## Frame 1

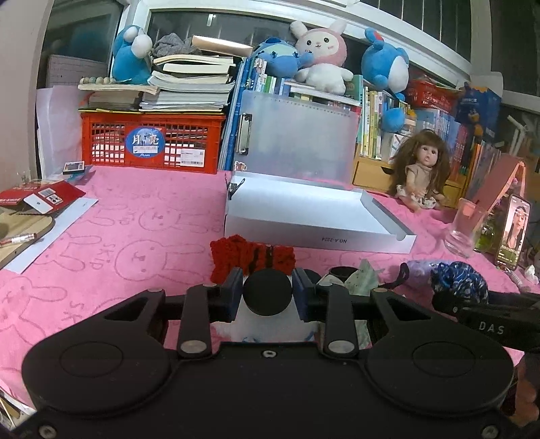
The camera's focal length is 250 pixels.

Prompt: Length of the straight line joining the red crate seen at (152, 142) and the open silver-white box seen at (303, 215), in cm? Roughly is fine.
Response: 41 centimeters.

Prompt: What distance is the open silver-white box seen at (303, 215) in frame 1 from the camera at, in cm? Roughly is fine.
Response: 44 centimeters.

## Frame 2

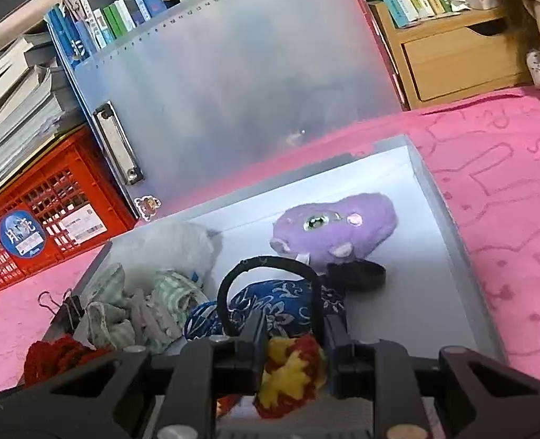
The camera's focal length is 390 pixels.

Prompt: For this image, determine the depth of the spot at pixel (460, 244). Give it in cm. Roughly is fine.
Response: 17 centimeters.

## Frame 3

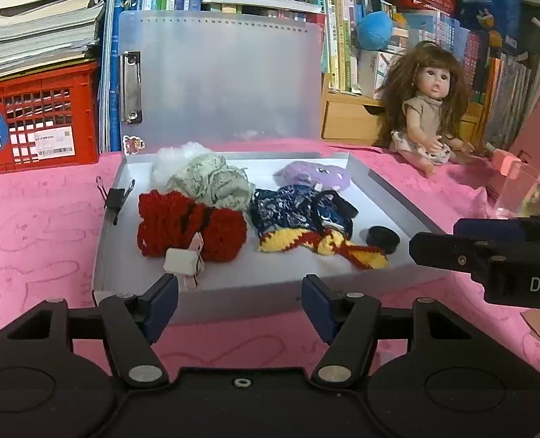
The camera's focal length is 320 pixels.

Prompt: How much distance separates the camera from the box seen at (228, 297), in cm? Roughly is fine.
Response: 20 centimeters.

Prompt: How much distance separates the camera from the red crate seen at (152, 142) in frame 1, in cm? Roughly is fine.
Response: 55 centimeters.

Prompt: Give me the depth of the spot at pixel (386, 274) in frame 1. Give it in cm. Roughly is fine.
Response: 31 centimeters.

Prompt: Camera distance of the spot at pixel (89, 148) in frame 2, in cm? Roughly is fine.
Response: 45 centimeters.

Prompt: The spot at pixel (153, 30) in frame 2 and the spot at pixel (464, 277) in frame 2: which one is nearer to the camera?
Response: The spot at pixel (464, 277) in frame 2.

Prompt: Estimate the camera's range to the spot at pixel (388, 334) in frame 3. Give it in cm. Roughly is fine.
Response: 9 centimeters.

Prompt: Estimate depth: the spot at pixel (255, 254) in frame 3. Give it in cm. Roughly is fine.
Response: 27 centimeters.

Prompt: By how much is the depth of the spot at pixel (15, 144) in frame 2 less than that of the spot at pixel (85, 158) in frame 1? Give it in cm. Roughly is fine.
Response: 10 centimeters.

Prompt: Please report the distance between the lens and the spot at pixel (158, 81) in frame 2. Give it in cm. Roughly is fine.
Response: 41 centimeters.

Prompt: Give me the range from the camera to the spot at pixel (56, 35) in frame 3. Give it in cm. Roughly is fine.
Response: 29 centimeters.

